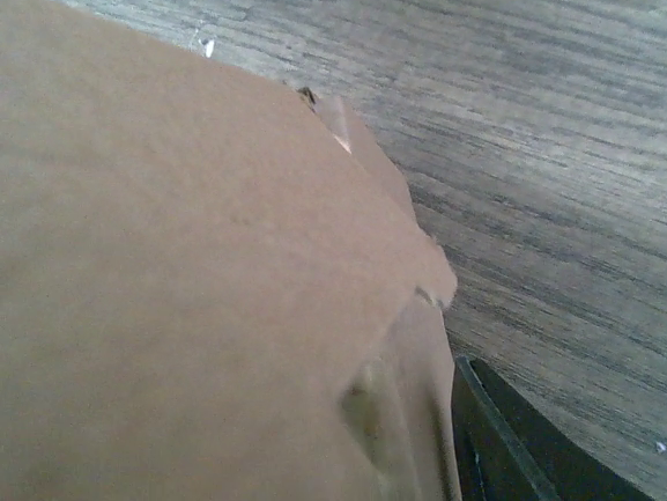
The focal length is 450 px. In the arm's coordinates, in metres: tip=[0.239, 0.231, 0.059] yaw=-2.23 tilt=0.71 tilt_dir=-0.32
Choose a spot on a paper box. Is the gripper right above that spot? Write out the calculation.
Paper box: at (243, 382)
Going straight down, the gripper lands at: (375, 386)
Error right in the image ≈ -0.009 m
Error up in the image ≈ 0.004 m
Image right, in the arm's axes = (cos(yaw), sin(yaw)) = (cos(-2.23), sin(-2.23)) = (-0.612, -0.790)
Image up, in the arm's axes = (-sin(yaw), cos(yaw)) = (0.790, -0.612)
Move = error right × image right + error up × image up = -0.009 × (-0.612, -0.790) + 0.004 × (0.790, -0.612) = (0.009, 0.005) m
Target = tip + move = (0.239, 0.231) + (0.009, 0.005) = (0.248, 0.236) m
Length of the move = √(0.009² + 0.005²) = 0.010 m
Lined up (within 0.02 m)? 0.010 < 0.02, so yes
